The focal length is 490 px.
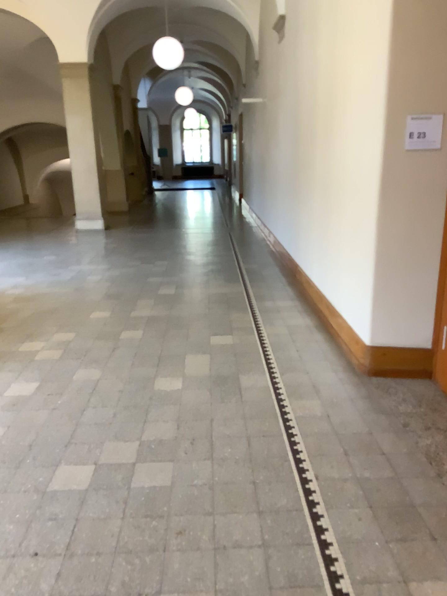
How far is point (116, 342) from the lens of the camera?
4172mm

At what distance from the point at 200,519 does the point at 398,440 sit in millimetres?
1210

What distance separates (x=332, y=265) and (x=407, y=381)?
1.31 meters

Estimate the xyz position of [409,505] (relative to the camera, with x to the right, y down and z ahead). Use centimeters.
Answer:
(84, 96, 220)

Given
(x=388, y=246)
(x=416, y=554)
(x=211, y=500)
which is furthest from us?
(x=388, y=246)

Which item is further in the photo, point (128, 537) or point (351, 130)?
point (351, 130)

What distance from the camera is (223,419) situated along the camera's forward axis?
2.96 m

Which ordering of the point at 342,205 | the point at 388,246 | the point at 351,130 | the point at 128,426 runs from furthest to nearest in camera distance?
the point at 342,205
the point at 351,130
the point at 388,246
the point at 128,426

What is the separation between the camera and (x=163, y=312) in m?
4.91

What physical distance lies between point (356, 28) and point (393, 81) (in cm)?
89

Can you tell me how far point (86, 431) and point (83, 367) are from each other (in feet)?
2.96

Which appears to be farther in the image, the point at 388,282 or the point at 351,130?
the point at 351,130

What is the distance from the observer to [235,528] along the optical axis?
6.84ft

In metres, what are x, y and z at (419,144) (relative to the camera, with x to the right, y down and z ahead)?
(1.23, -0.92, 3.06)

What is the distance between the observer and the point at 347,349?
150 inches

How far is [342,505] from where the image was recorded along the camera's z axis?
7.27 ft

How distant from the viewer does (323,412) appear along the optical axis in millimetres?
3004

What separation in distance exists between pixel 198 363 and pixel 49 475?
1.52 m

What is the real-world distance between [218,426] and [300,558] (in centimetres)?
104

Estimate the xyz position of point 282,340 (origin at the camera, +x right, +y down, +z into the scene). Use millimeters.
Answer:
(500, 410, 4152)

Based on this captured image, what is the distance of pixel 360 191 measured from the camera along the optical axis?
135 inches

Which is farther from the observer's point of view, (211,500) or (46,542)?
(211,500)

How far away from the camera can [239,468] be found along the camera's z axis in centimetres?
249
